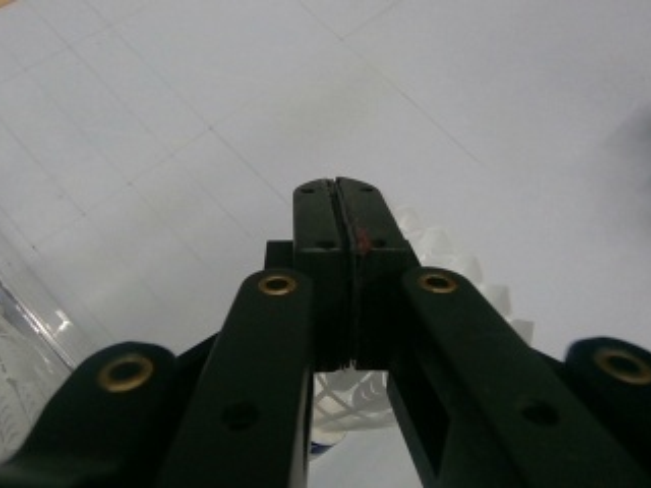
Prompt: Please tell me whether the point at 37,350 or the point at 186,98 is farther from the camera.
Response: point at 186,98

Prompt: Straight-line distance, the point at 501,157 to the point at 332,328 (cm)? Number only.
Response: 25.6

Prompt: Tell me how far it is between the point at 454,220 and the point at 186,98. Report lengths in cm. Number only.
Response: 18.6

Prompt: camera to the point at 265,90 distance pls
Report lengths in cm. Number only.
Response: 28.9

Prompt: whats closer to the camera the point at 454,220 or the point at 184,316
Response: point at 184,316

Prompt: From the camera, how far is the point at 332,328 (cm)? Number only.
Response: 9.1

Prompt: Guess how far the point at 501,157 is from the lens. Report lengths in cm. Number only.
Response: 30.4

